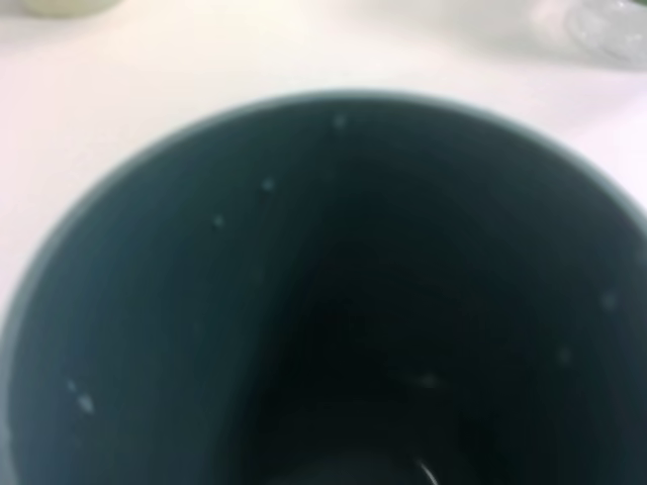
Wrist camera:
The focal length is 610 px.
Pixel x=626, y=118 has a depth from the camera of 25.9 centimeters.
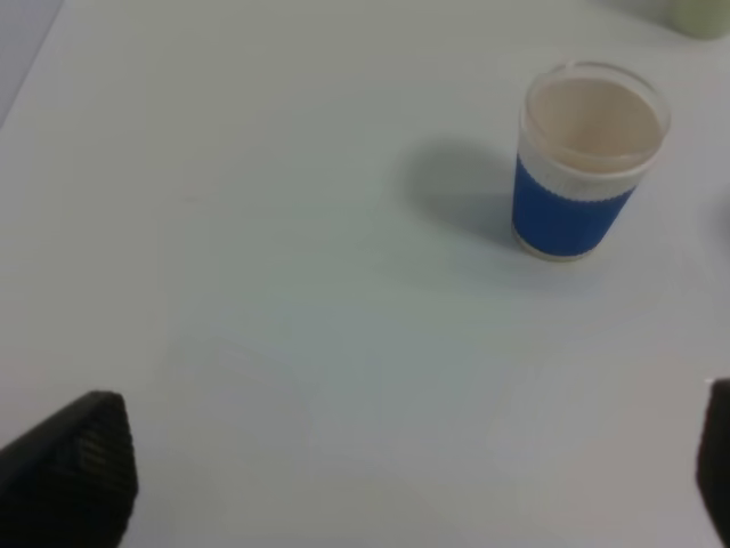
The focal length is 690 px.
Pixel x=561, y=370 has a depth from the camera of 35.6 centimeters.
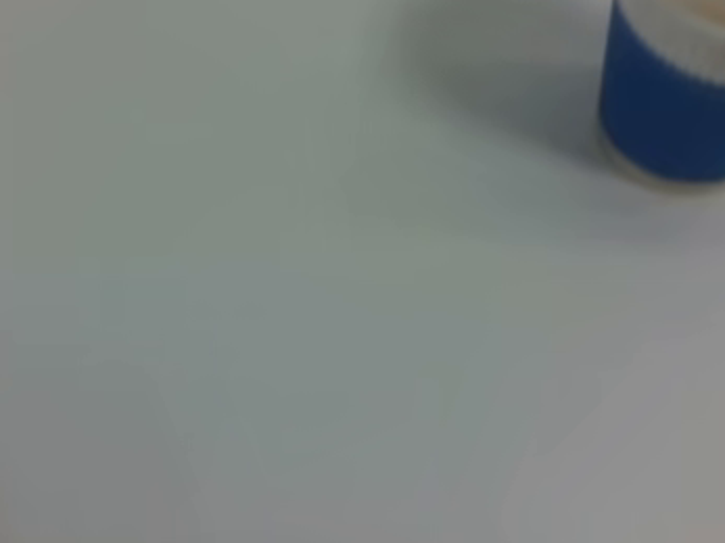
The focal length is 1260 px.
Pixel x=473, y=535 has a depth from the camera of 33.0 centimeters.
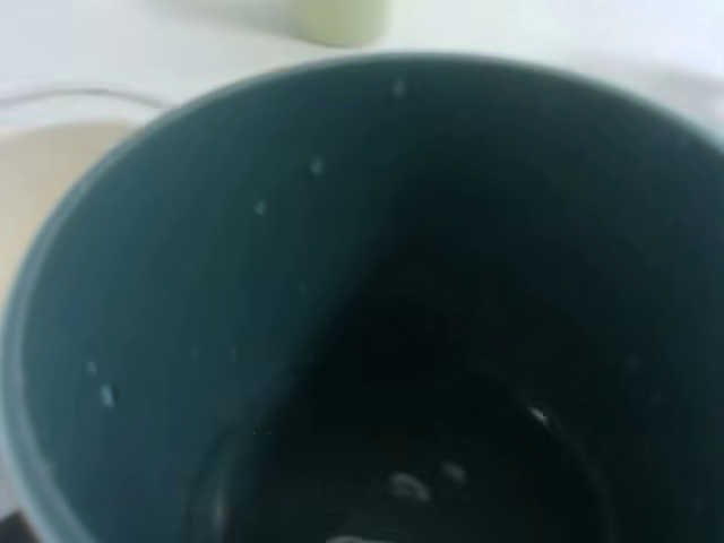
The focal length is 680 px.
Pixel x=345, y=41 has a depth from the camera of 30.1 centimeters.
